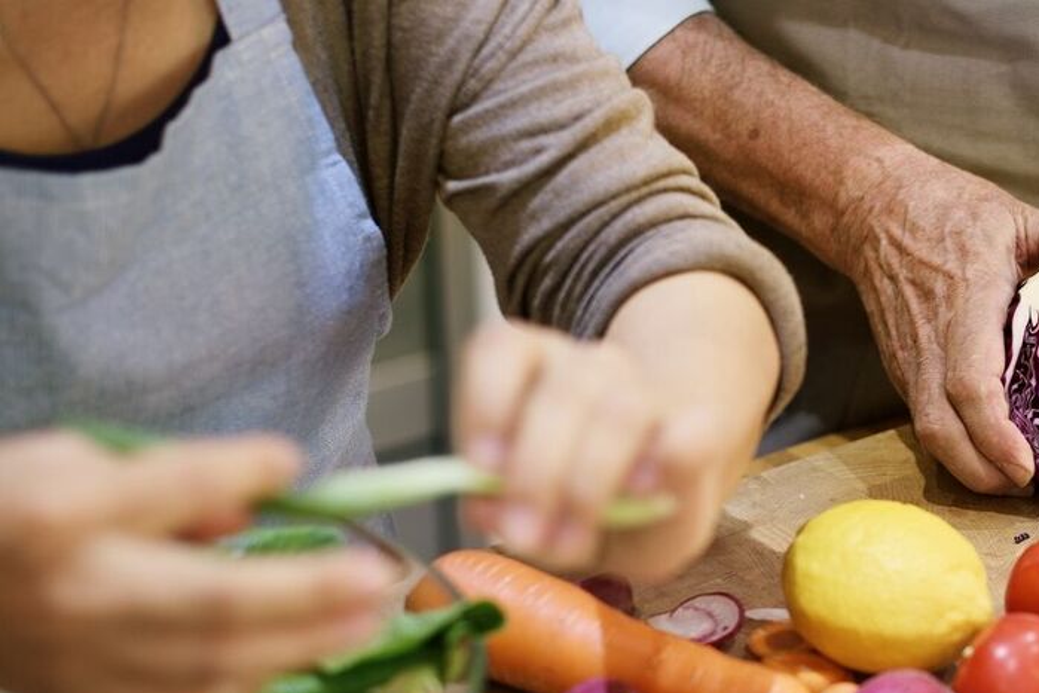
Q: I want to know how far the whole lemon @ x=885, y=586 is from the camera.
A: I'd say 94.5 cm.
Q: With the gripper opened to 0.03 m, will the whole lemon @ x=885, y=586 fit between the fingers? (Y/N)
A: N
